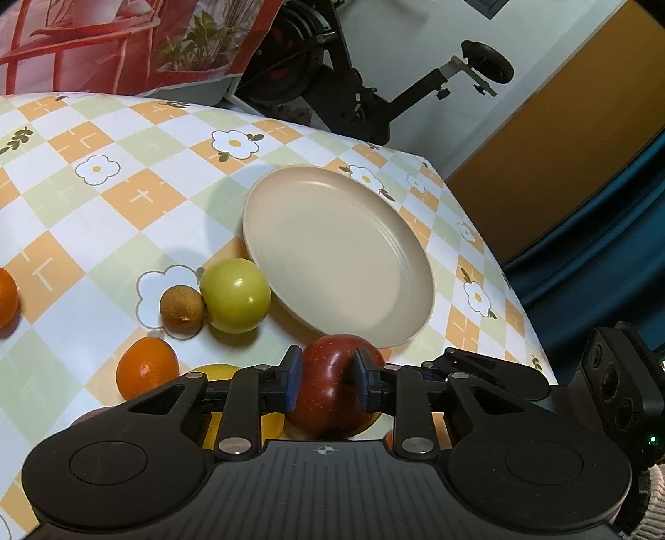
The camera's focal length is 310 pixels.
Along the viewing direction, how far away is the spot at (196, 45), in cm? around 69.0cm
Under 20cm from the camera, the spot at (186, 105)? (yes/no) no
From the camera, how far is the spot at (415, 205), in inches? around 17.0in
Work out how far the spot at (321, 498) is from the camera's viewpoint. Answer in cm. around 4.6cm
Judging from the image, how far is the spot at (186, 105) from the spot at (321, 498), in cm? around 40.8cm
